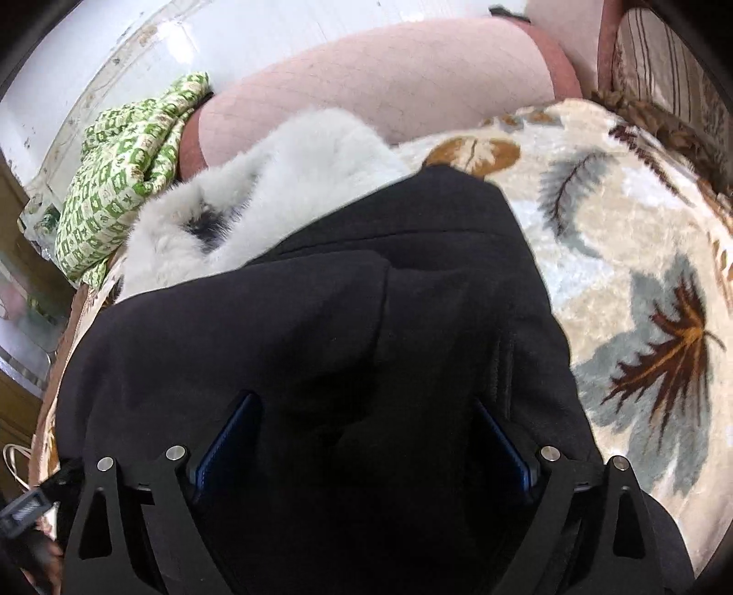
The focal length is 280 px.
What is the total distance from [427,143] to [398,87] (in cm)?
11.3

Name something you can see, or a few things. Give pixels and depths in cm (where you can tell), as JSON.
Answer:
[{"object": "fur collar", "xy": [257, 197], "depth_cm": 19.2}, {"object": "green-and-cream patterned cloth", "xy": [119, 174]}, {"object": "blanket", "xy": [642, 275]}]

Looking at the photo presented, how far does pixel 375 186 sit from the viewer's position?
0.169 meters

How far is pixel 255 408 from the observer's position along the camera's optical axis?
104mm

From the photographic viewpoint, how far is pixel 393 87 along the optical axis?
316mm

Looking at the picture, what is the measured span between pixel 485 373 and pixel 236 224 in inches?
7.71

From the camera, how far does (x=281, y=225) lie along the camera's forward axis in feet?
0.548

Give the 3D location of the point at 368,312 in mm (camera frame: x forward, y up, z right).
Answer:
(119, 1, 3)

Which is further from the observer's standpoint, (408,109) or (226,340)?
(408,109)

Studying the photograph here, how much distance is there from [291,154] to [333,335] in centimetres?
16.2

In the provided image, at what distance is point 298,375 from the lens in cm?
11.6

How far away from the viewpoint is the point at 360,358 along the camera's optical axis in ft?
0.381

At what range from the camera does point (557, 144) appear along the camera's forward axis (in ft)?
0.758

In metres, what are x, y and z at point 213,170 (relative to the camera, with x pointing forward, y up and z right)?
(0.263, 0.167, -0.172)

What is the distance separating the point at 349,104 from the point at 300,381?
0.407 metres

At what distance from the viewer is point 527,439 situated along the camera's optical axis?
0.243 feet

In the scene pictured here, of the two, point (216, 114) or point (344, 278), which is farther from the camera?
point (216, 114)

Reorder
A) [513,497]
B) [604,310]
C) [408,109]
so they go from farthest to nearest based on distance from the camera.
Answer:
[408,109] > [604,310] > [513,497]
